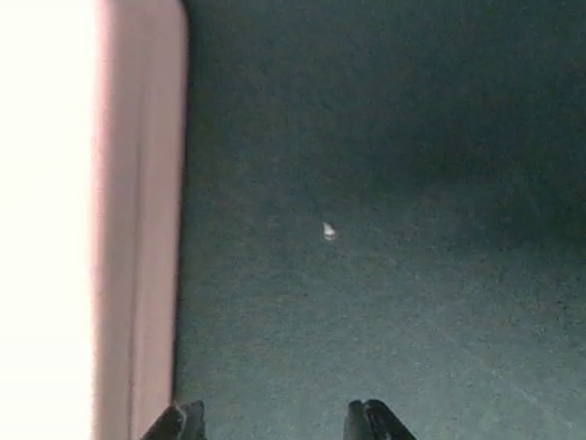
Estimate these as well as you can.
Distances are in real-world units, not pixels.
The spot at (422,371) and the spot at (477,4) sit about seven centimetres from each other.
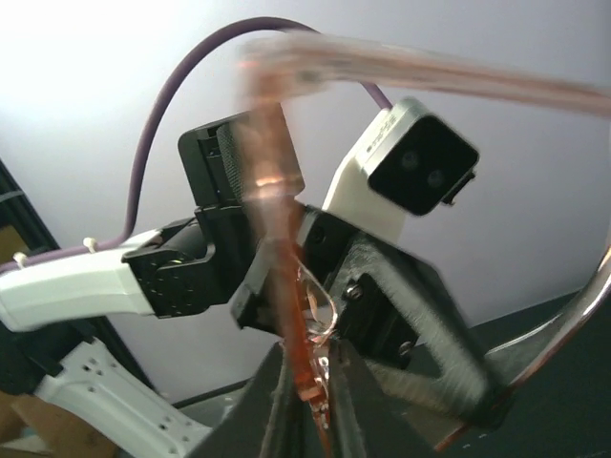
The spot at (373,307) and the spot at (370,209) sit about five centimetres from each other.
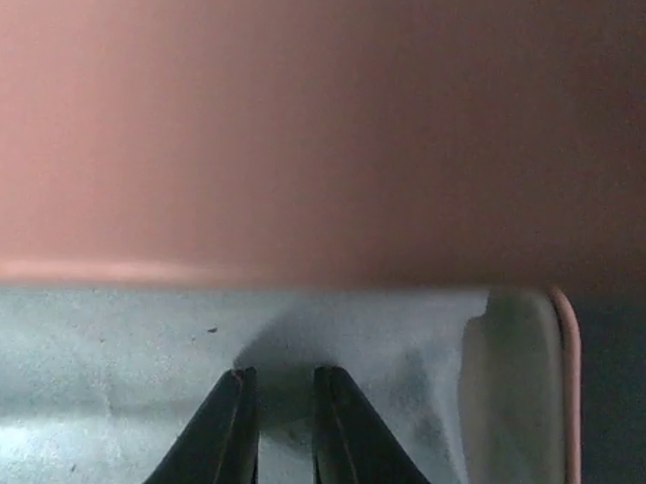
The spot at (409,170) and the spot at (215,435) sit about five centimetres from each other.
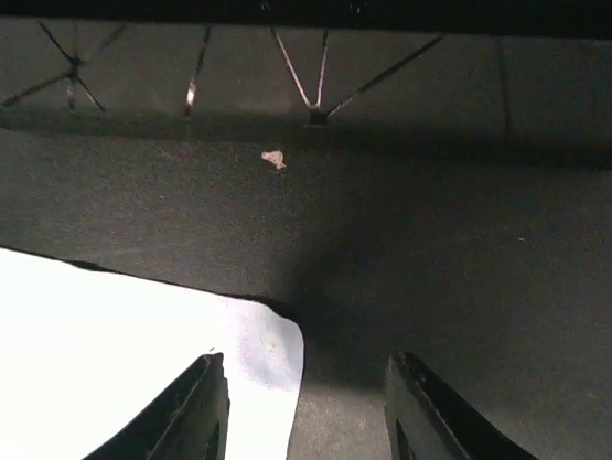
The spot at (105,339) and the spot at (70,426) sit about three centimetres from each other.
